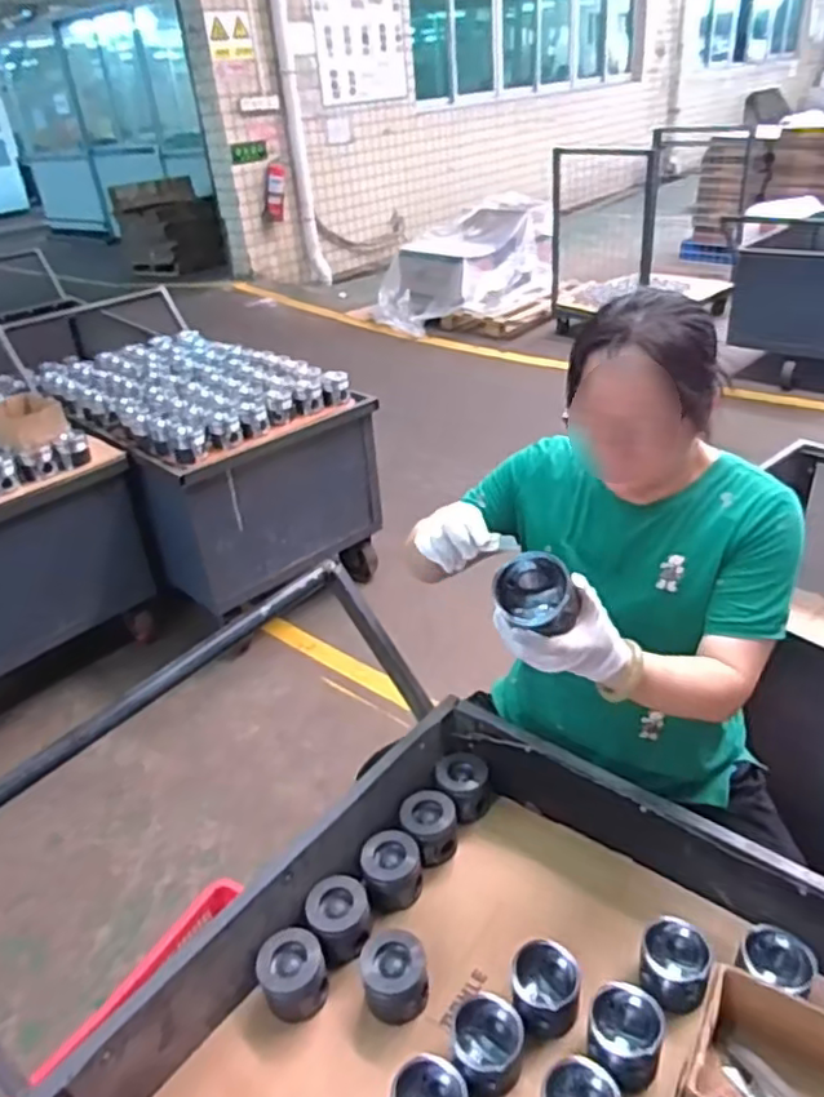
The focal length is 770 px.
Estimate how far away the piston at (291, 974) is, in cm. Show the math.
Edges: (291, 927), (291, 1023)
Physical size ≈ 12.8 cm
Size in pixels = 1023 - 927 = 96 px
Distance = focal length * physical size / size in pixels = 770 * 12.8 / 96 = 102.7 cm
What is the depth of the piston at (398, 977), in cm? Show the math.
Edges: (394, 929), (394, 1025)
Physical size ≈ 12.5 cm
Size in pixels = 1025 - 929 = 96 px
Distance = focal length * physical size / size in pixels = 770 * 12.5 / 96 = 100.3 cm
